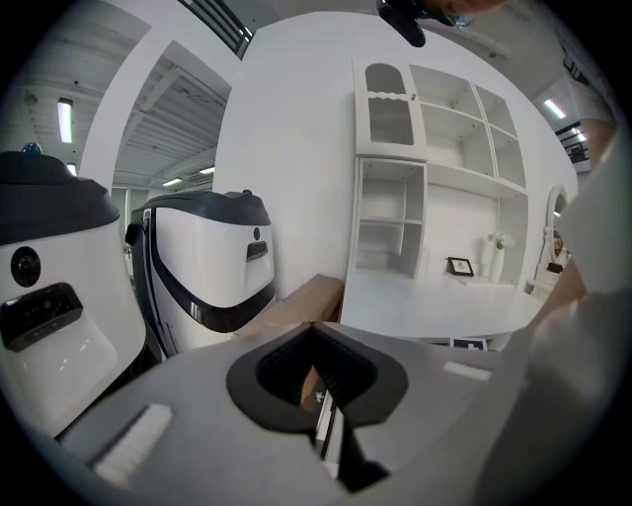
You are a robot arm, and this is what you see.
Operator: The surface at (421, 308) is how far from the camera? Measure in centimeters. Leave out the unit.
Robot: 34.6
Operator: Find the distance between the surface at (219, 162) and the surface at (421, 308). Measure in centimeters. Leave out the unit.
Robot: 158.2
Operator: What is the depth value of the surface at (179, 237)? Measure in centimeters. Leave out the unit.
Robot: 37.0
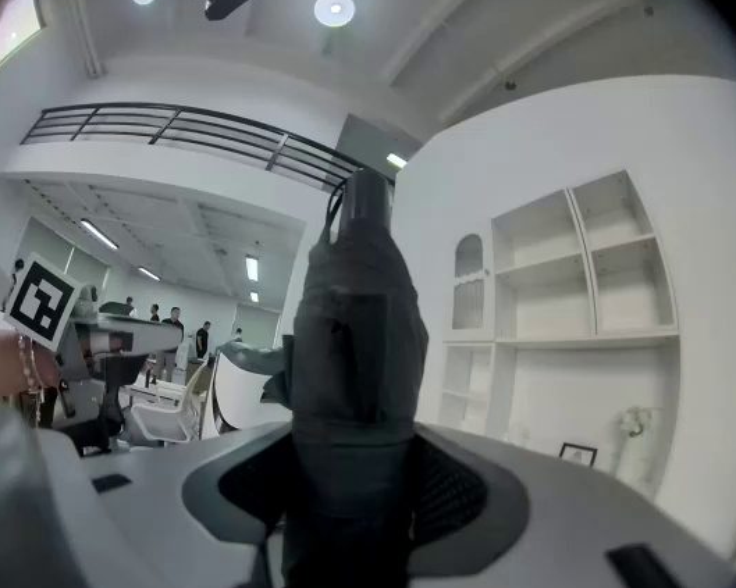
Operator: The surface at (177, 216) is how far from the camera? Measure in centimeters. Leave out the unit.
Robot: 220.3
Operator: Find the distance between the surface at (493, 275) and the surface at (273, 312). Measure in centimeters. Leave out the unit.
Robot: 583.4
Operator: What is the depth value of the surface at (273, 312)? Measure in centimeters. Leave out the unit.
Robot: 568.6
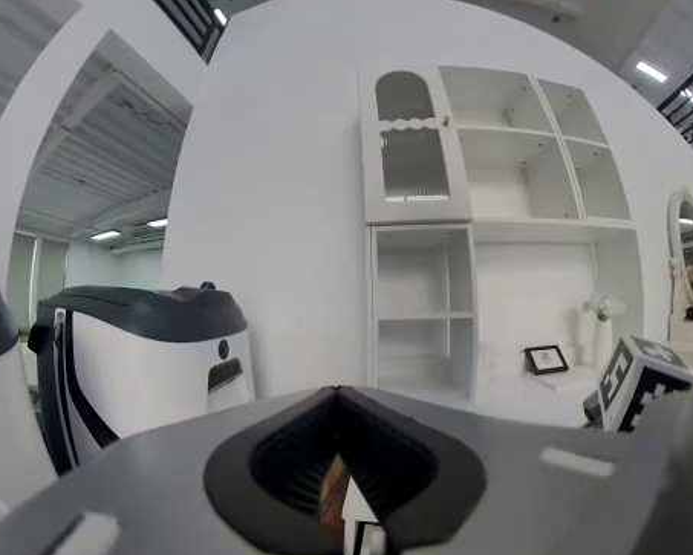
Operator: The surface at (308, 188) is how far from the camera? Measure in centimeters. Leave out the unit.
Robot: 93.3
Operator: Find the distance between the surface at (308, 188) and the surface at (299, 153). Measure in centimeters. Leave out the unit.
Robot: 20.0
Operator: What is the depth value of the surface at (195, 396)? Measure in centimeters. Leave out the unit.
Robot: 42.9
